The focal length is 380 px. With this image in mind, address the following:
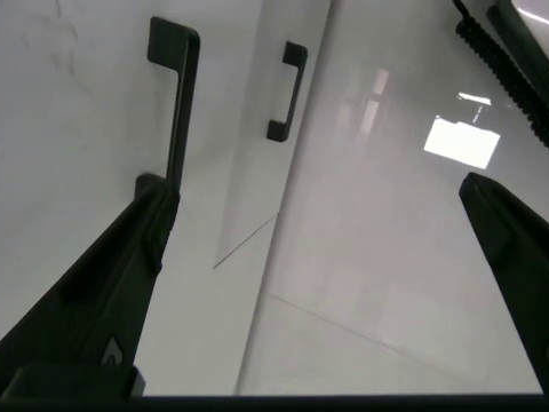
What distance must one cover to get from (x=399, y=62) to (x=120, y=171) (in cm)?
46.2

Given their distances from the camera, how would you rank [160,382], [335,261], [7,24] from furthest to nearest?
[335,261], [160,382], [7,24]

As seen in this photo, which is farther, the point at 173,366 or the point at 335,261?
the point at 335,261

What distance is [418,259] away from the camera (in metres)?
0.59

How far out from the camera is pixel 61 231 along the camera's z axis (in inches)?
6.26

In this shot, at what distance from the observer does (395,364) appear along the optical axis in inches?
26.03

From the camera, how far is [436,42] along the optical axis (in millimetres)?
494

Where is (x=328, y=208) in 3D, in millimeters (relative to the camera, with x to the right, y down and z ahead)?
(93, 5, 629)

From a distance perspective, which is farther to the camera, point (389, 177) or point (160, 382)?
point (389, 177)

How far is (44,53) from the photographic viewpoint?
0.422 ft

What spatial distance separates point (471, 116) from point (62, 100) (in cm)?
50.7

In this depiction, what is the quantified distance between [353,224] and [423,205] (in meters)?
0.12

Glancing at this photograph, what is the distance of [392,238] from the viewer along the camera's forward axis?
0.60 metres

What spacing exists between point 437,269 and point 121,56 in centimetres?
55.7

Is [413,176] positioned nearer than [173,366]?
No

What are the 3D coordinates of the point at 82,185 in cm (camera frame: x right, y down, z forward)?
(-7.8, -0.8, 16.0)

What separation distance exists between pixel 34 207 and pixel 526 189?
0.56m

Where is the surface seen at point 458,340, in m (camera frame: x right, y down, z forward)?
(0.301, 0.220, 0.595)

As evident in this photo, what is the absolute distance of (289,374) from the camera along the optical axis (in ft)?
2.52

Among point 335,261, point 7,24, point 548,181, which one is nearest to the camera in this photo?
point 7,24

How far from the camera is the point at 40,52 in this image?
127 millimetres

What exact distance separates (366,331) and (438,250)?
0.21 metres

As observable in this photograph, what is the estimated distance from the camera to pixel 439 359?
2.029ft
